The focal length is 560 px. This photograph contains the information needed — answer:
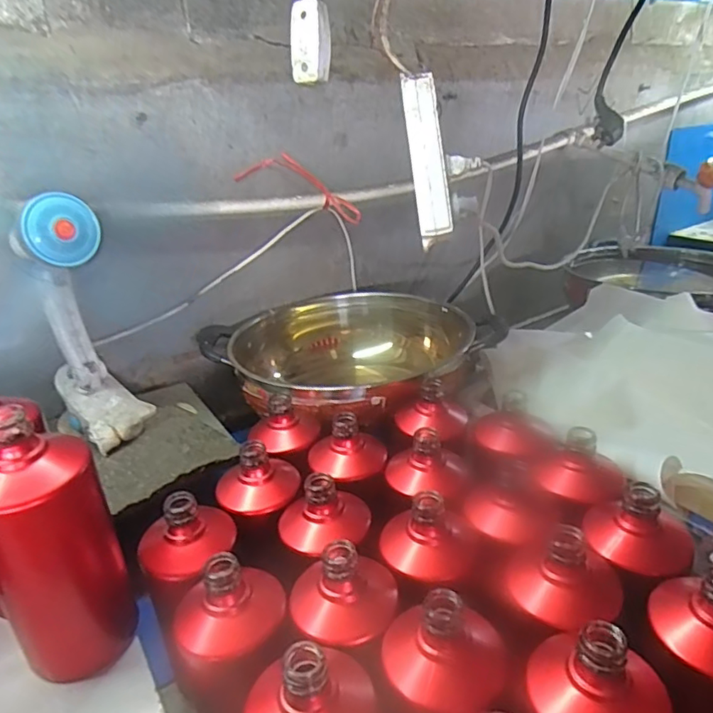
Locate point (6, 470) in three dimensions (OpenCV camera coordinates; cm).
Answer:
(-21.9, 7.1, 34.8)

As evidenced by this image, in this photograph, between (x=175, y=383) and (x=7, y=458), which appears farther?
(x=175, y=383)

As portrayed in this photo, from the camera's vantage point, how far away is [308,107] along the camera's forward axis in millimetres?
813

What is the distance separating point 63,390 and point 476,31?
89.5 centimetres

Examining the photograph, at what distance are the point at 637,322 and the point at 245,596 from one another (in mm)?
680

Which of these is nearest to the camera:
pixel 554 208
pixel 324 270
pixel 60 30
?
pixel 60 30

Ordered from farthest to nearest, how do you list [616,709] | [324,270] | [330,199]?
[324,270] > [330,199] > [616,709]

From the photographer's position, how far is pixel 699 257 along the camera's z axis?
3.308 feet

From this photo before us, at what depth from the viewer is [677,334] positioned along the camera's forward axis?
772mm

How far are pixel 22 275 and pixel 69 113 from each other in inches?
8.24

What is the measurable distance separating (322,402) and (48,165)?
0.424m

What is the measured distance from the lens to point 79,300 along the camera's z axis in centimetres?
68.2

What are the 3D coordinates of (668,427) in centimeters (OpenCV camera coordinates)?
(37.3, 8.4, 66.4)

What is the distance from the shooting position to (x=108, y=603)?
16.25 inches

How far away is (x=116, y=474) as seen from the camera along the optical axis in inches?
23.86

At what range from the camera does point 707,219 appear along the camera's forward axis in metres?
1.534

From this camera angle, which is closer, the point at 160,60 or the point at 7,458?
the point at 7,458

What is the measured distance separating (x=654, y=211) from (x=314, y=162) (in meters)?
0.969

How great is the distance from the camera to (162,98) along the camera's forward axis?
0.698 meters

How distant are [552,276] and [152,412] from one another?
0.858 meters

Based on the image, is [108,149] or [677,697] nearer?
[677,697]

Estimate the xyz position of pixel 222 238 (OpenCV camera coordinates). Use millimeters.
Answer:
(-200, -177, 832)

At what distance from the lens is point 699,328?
77.7 cm
